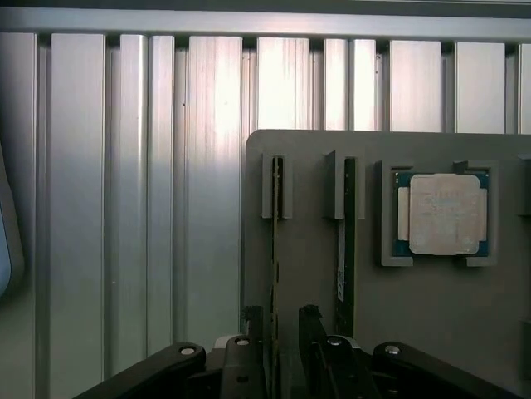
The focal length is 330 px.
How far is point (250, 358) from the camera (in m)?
0.091
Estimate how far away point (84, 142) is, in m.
0.189
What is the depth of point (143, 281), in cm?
19.0
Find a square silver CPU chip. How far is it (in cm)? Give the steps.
Pixel: (446, 201)
Edges: (447, 174), (447, 254)
Size in pixels = 254 - 174 = 80 px
Real size ~ 4.3 cm
Distance = focal length * real size / size in pixels = 330 * 4.3 / 80 = 17.7 cm
